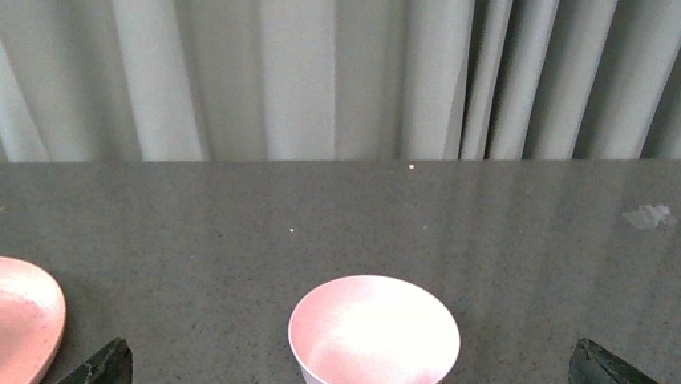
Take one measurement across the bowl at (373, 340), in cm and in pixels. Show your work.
Real span ≈ 12.1 cm
Opposite edges: (291, 349), (458, 349)
Span in pixels = 458 - 291 = 167 px
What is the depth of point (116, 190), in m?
0.668
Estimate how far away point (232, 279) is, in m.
0.506
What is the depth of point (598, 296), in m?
0.479
